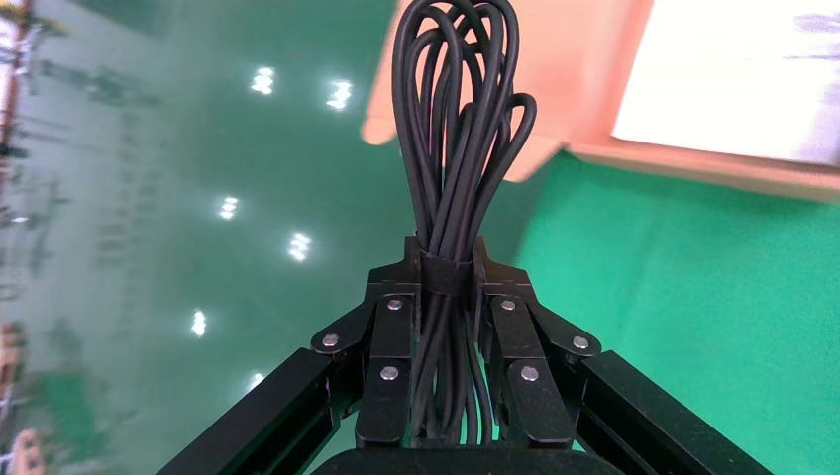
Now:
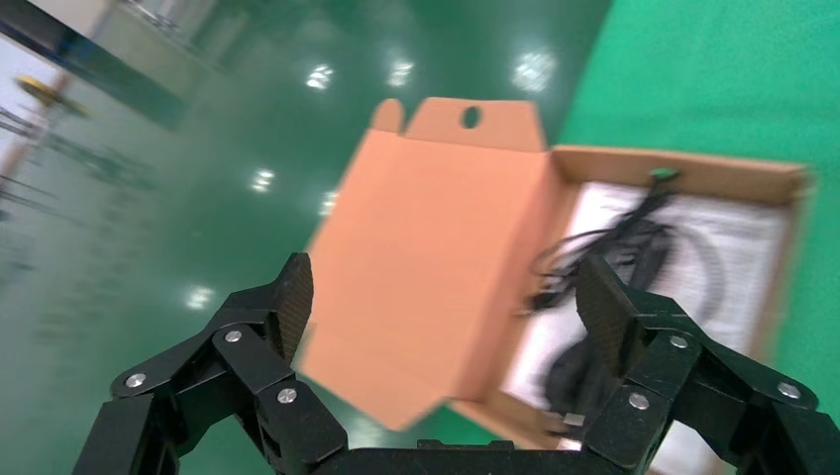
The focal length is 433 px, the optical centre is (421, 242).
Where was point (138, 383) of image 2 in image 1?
on the gripper
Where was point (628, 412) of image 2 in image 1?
on the gripper
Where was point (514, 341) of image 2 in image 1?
[627, 57]
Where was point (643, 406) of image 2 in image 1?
on the gripper
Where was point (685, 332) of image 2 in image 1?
on the gripper
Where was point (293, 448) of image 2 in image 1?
on the gripper
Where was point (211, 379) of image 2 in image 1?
on the gripper
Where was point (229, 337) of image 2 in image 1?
on the gripper
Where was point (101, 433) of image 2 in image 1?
on the gripper
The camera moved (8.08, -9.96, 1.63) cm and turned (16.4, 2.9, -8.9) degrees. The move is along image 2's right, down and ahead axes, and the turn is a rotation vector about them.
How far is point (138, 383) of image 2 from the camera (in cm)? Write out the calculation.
Match in image 1: it moves with the camera, so can't triangulate
Depth by eye ≈ 9.5 cm
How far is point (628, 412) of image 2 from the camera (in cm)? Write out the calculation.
Match in image 1: it moves with the camera, so can't triangulate
Depth by eye ≈ 8.2 cm
